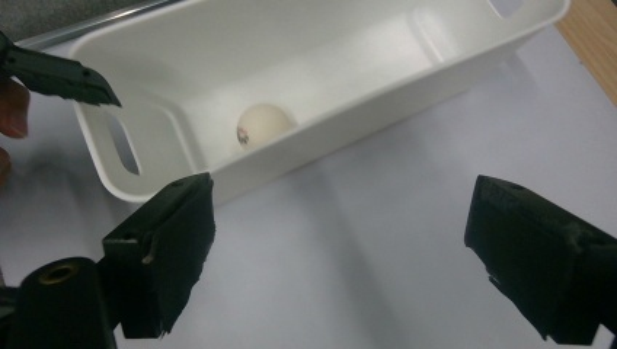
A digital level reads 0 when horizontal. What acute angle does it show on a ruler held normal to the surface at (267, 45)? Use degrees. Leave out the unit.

1

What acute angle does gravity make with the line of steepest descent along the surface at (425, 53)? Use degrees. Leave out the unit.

88

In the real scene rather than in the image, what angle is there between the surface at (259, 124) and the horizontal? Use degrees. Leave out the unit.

7

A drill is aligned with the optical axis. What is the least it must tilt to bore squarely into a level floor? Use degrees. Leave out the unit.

14

